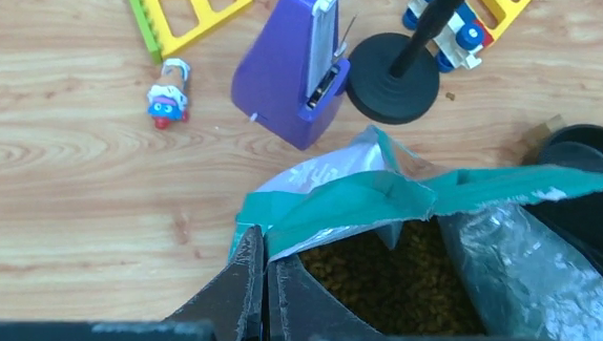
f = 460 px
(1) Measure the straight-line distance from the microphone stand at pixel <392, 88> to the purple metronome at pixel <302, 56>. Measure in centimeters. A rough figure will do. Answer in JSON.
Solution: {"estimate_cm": 18}
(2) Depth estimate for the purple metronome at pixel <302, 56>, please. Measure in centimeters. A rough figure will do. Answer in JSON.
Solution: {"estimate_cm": 37}
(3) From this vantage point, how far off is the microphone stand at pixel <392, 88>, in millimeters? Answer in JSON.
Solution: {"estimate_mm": 519}
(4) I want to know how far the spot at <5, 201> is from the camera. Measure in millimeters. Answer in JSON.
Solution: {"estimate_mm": 447}
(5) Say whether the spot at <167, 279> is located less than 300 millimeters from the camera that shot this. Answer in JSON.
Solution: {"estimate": false}
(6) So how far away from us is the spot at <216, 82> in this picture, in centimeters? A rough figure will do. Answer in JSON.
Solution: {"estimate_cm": 51}
